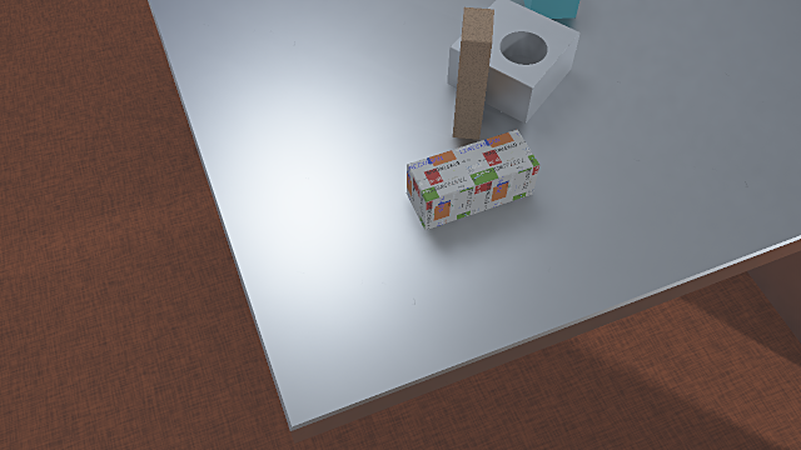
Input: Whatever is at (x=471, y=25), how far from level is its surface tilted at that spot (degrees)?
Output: 0
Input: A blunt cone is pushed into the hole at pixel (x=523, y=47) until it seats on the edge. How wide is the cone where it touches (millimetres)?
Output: 42
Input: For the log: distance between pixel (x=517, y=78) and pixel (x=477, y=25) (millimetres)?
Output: 81
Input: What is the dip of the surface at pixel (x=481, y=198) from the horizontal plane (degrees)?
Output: 90
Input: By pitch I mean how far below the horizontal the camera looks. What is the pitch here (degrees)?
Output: 56
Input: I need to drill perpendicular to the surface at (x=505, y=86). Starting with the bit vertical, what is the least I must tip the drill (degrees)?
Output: 90
